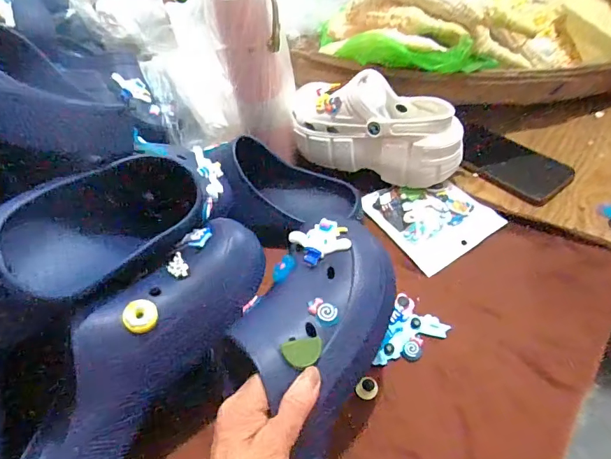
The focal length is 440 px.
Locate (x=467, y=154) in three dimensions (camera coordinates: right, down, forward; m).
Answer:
(0.220, -0.101, 0.591)

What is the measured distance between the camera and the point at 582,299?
0.433 metres

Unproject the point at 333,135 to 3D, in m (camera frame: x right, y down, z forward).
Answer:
(0.036, -0.121, 0.561)

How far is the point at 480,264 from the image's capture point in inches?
19.08

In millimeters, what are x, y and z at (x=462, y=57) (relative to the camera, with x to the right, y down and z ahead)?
(193, -211, 535)

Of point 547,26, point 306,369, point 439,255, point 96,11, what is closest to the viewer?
point 306,369

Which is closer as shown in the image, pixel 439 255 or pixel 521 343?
pixel 521 343

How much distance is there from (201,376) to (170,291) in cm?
8.1

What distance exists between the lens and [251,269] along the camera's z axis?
0.372 m

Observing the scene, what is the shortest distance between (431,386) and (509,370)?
0.072m

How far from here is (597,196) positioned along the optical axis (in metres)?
0.513

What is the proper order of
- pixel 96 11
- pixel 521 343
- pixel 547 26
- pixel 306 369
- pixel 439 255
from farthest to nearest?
pixel 96 11
pixel 547 26
pixel 439 255
pixel 521 343
pixel 306 369

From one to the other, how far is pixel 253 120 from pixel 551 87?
40.5 cm

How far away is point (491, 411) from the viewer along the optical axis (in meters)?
0.383

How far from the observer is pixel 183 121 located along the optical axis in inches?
24.93

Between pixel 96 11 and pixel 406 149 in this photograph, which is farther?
pixel 96 11

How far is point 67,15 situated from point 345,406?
0.794 meters

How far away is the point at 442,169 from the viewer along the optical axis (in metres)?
0.515

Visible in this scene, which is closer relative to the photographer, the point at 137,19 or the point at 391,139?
the point at 391,139

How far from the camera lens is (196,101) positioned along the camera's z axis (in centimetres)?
61.5

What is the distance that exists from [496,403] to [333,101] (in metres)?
0.378

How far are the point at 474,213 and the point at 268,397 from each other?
340 mm

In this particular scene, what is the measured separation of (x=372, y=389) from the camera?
41.3 cm
